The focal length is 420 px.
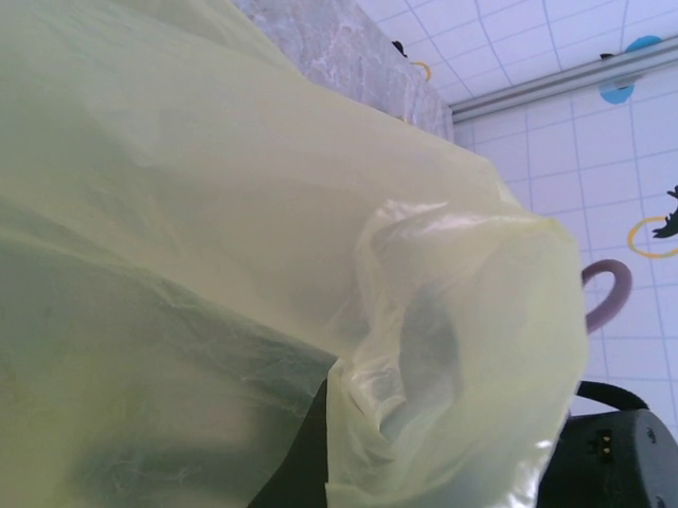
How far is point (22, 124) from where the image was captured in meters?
0.19

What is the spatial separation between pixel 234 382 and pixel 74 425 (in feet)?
0.22

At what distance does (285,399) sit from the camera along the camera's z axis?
193 millimetres

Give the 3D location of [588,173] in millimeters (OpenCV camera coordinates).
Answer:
(430, -142, 706)

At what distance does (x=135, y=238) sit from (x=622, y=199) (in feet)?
2.44

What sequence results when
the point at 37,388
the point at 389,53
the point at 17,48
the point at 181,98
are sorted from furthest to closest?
1. the point at 389,53
2. the point at 181,98
3. the point at 17,48
4. the point at 37,388

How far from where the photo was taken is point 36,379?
167 mm

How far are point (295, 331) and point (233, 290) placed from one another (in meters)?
0.04

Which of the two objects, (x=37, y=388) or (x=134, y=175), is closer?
(x=37, y=388)

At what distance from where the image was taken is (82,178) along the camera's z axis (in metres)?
0.20

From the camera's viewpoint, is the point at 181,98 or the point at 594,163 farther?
the point at 594,163

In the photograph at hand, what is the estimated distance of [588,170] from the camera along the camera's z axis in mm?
706

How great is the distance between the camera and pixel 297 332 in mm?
202

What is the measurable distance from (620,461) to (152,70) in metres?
0.29

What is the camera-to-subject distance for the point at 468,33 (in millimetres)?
605

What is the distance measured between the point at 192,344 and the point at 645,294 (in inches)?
28.24

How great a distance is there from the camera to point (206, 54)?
0.867ft

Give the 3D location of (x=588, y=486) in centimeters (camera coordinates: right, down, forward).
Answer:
(9.0, 8.3, 14.8)

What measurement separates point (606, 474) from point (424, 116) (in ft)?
1.93

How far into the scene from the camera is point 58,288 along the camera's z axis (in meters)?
0.18

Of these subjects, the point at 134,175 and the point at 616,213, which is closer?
the point at 134,175

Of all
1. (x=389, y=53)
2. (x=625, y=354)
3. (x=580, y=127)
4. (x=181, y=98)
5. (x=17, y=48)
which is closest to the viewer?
(x=17, y=48)

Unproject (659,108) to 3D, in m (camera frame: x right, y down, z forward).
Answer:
(0.516, -0.237, 0.658)
